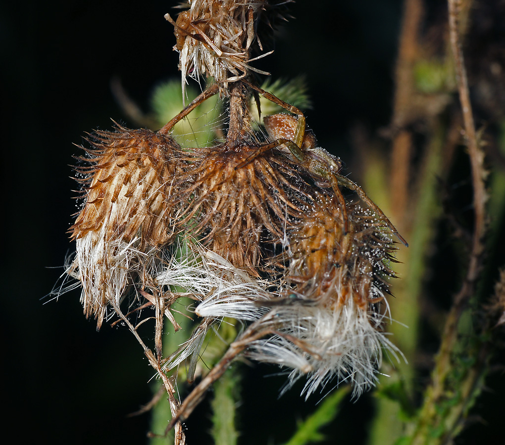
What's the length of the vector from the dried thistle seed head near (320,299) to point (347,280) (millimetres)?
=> 4 mm
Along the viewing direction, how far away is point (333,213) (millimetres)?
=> 74 mm
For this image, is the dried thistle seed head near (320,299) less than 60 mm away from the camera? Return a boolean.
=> False
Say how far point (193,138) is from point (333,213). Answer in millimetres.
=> 26 mm
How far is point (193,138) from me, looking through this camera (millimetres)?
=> 91 mm
